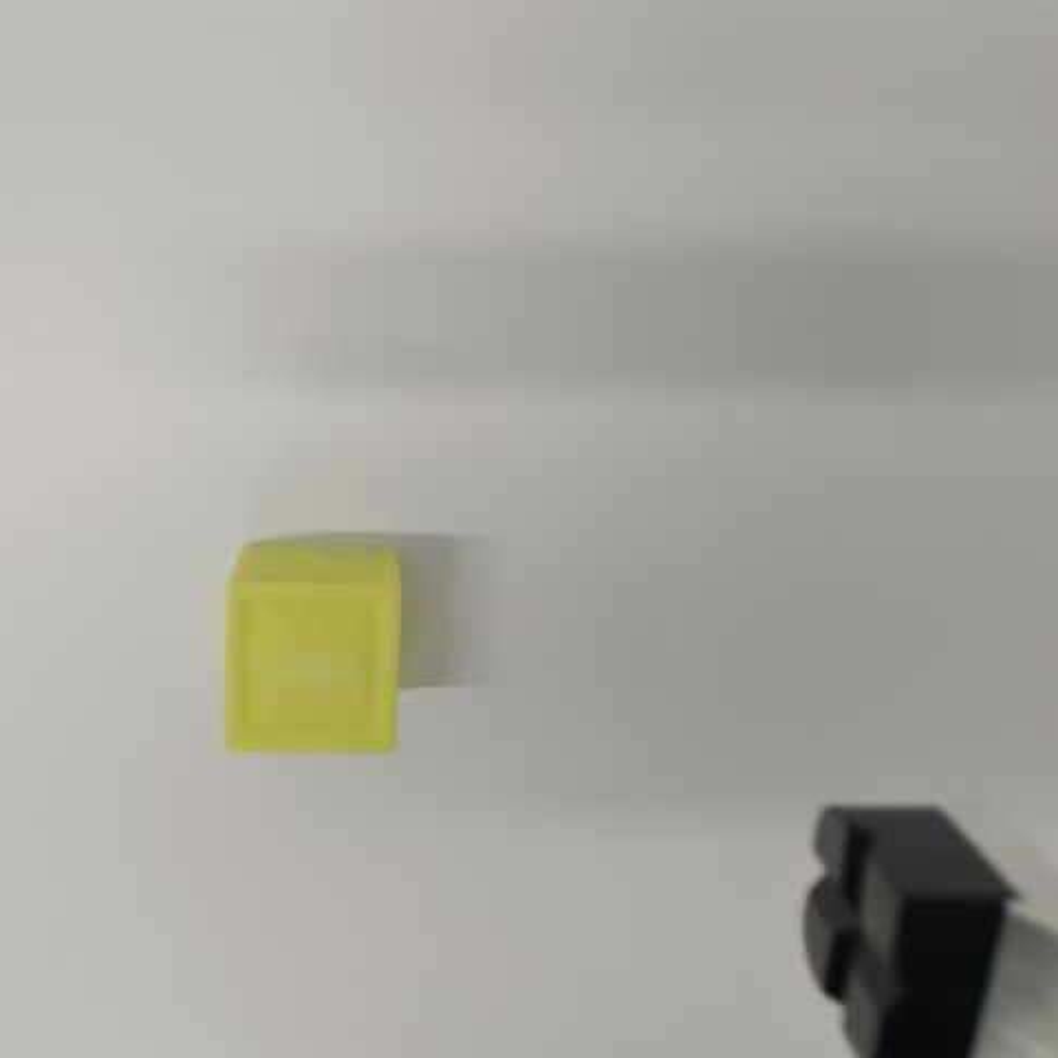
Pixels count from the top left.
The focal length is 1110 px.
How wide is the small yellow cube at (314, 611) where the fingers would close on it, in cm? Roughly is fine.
5 centimeters

